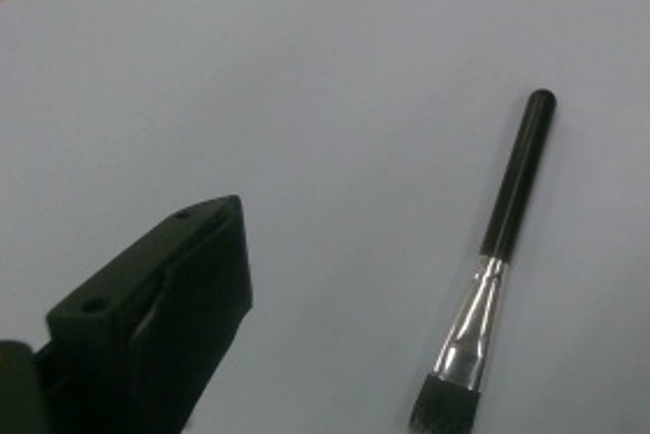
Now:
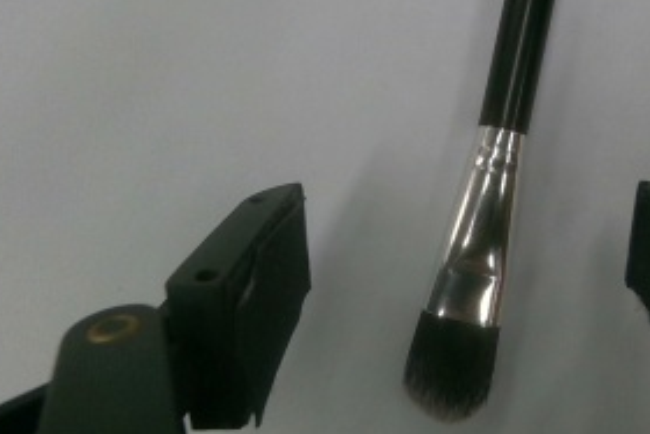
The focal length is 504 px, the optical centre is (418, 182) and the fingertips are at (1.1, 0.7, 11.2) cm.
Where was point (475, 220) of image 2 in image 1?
[470, 315]
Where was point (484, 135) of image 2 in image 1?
[481, 261]
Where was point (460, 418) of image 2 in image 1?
out of view
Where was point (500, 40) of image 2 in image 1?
[498, 201]
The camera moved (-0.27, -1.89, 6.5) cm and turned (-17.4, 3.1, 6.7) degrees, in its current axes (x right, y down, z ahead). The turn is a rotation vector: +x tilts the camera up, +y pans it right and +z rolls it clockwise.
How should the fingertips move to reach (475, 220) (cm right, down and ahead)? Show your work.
In image 1: (470, 315)
Lens distortion: small
Corrected for the turn = (470, 315) rotated by (17.4, -3.1, -6.7) degrees = (447, 154)
Disparity in y = 154 - 220 = -66 px
Pixels from centre = 154 - 182 = -28 px
Depth = (focal length · move down - pixels from centre · move ahead) / disparity = (504 · (-1.89) - (-28) · 6.5) / (-66) = (-952.56 - (-182)) / (-66) = -770.56 / (-66) = 11.7 cm
Right of the camera = (x - centre x) · depth / focal length = (475 - 418) · 11.7 / 504 = 1.3 cm
Down from the camera = (y - centre y) · depth / focal length = (220 - 182) · 11.7 / 504 = 0.9 cm
From the fingertips = (right, down, depth) - fingertips = (1.3, 0.9, 11.7) - (1.1, 0.7, 11.2) = (0.2, 0.2, 0.5) cm
Between the fingers? yes
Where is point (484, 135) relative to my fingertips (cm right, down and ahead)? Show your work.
In image 1: (481, 261)
Lens distortion: small
Corrected for the turn = (481, 261) rotated by (17.4, -3.1, -6.7) degrees = (453, 101)
Disparity in y = 101 - 135 = -34 px
Pixels from centre = 101 - 182 = -81 px
Depth = (focal length · move down - pixels from centre · move ahead) / disparity = (504 · (-1.89) - (-81) · 6.5) / (-34) = (-952.56 - (-526.5)) / (-34) = -426.06 / (-34) = 12.5 cm
Right of the camera = (x - centre x) · depth / focal length = (484 - 418) · 12.5 / 504 = 1.6 cm
Down from the camera = (y - centre y) · depth / focal length = (135 - 182) · 12.5 / 504 = -1.2 cm
From the fingertips = (right, down, depth) - fingertips = (1.6, -1.2, 12.5) - (1.1, 0.7, 11.2) = (0.5, -1.9, 1.3) cm
Between the fingers? no
